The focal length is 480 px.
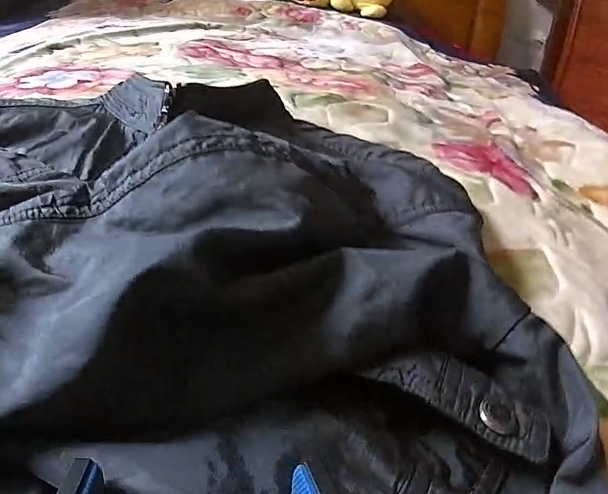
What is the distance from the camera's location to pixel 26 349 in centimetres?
13.8

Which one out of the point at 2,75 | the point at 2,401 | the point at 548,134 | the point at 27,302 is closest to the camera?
the point at 2,401

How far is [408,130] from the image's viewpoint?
1.955ft

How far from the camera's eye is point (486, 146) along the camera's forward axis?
62.9cm

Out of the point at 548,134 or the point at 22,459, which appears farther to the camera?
the point at 548,134

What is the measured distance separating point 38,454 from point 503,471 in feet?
0.52

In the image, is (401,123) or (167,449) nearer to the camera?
(167,449)

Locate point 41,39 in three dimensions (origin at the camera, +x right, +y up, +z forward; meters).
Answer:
(-0.498, 0.459, 0.851)

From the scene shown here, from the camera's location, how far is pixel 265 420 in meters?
0.15

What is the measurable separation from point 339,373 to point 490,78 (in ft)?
4.34

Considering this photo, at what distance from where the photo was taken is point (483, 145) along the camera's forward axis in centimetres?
62.7

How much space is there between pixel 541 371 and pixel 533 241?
260 millimetres

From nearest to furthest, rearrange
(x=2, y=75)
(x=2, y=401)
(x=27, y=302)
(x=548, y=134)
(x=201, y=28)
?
(x=2, y=401) < (x=27, y=302) < (x=2, y=75) < (x=548, y=134) < (x=201, y=28)

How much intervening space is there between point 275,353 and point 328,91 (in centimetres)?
58.4

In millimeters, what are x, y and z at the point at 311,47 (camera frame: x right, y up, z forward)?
(37, 471, 1095)

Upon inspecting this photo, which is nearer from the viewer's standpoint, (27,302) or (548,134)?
(27,302)

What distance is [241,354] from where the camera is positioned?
156mm

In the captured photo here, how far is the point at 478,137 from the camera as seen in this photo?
2.174 feet

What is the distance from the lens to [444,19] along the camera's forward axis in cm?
163.4

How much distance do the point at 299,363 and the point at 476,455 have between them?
0.243 feet

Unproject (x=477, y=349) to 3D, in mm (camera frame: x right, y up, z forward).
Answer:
(72, -38, 190)

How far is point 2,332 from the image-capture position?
144 mm

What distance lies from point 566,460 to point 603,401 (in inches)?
4.95
